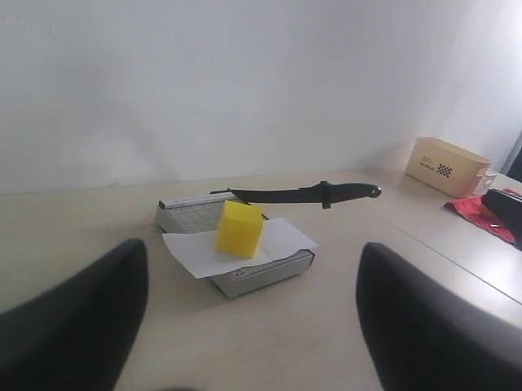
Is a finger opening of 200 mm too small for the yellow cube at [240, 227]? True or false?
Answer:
False
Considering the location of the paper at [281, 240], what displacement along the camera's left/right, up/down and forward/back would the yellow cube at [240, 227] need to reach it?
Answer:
69 mm to the right, 35 mm down, 97 mm forward
